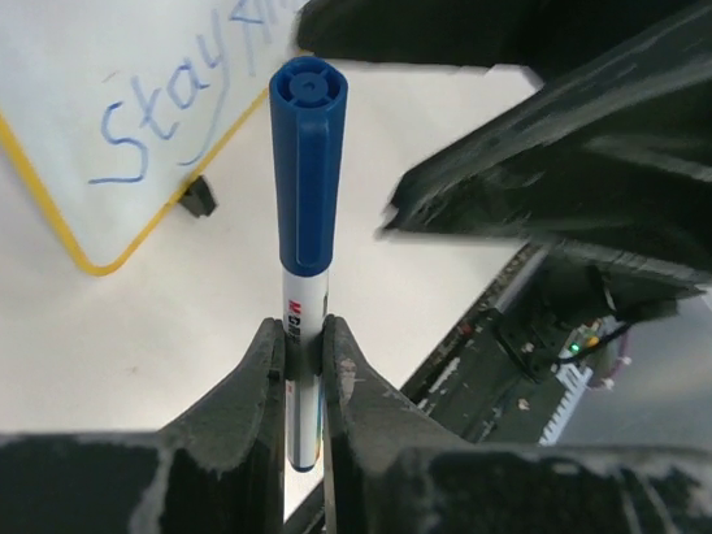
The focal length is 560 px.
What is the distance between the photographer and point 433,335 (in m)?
0.50

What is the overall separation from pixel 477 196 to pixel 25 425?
12.36 inches

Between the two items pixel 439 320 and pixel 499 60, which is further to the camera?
pixel 439 320

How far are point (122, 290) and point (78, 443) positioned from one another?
359 millimetres

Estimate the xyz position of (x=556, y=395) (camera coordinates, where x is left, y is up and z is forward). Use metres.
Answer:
(-0.192, -0.124, 0.559)

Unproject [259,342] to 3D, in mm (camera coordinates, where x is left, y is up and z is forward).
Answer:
(21, -16, 117)

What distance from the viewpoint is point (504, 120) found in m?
0.10

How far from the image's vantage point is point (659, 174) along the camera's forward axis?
11.4 cm

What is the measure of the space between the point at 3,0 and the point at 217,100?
0.582 feet

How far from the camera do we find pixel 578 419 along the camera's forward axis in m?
0.57

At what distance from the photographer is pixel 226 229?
0.42 m

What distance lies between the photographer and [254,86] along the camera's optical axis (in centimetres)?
42.8

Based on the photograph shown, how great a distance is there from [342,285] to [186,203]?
14.5 centimetres

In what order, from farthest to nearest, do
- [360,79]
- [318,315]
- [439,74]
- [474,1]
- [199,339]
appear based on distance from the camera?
[439,74], [360,79], [199,339], [474,1], [318,315]

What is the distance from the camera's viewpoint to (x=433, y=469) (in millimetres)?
33

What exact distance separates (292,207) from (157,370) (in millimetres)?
301

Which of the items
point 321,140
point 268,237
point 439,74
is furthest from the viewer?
point 439,74

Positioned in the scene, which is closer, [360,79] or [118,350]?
[118,350]

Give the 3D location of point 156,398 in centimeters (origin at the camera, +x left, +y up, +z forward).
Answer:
(13.0, -8.5, 35.6)

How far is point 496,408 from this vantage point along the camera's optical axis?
51.1 centimetres

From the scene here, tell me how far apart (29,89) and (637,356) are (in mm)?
647

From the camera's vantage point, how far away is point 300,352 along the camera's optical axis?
0.369ft

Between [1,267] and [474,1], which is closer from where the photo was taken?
[474,1]
